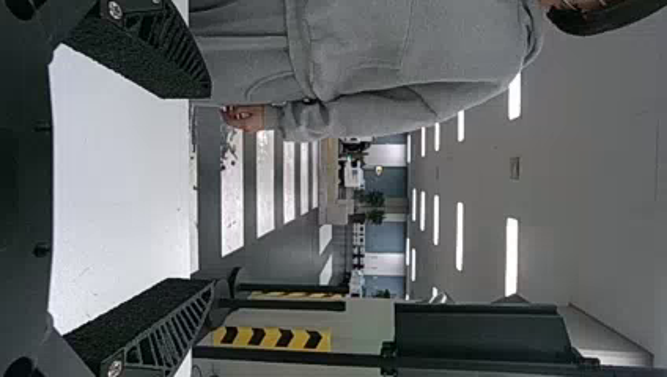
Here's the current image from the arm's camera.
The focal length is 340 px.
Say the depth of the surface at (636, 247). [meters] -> Roughly 2.107 meters from the viewpoint.
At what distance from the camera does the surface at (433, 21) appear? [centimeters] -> It's roughly 64.6 centimeters from the lens.
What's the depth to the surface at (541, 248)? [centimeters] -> Roughly 324.7 centimeters.
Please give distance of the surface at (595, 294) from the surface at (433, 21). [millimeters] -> Looks like 2721 millimeters.
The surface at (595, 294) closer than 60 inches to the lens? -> nope
